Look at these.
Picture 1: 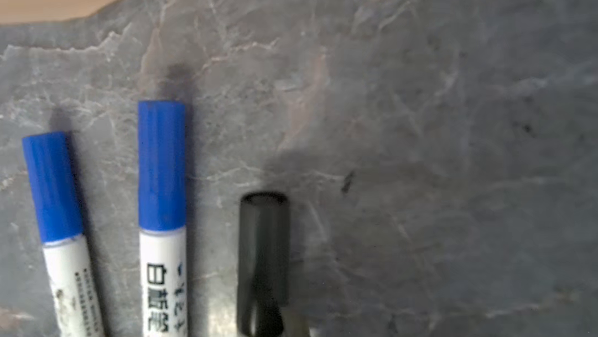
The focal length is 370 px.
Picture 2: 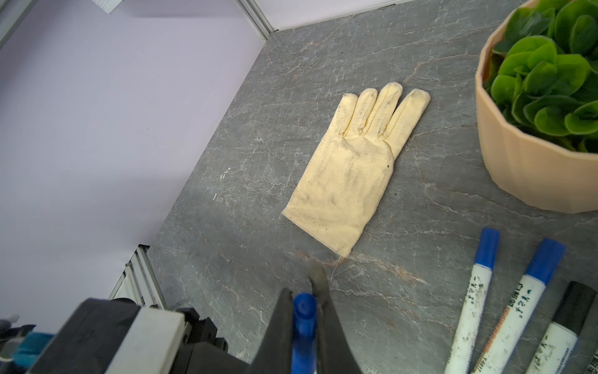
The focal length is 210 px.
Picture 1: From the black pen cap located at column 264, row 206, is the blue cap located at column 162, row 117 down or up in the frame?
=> up
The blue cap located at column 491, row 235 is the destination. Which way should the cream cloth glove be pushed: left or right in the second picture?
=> right
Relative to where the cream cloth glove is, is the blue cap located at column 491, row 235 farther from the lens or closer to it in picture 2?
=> closer
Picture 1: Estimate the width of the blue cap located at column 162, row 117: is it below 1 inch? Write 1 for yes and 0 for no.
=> 1
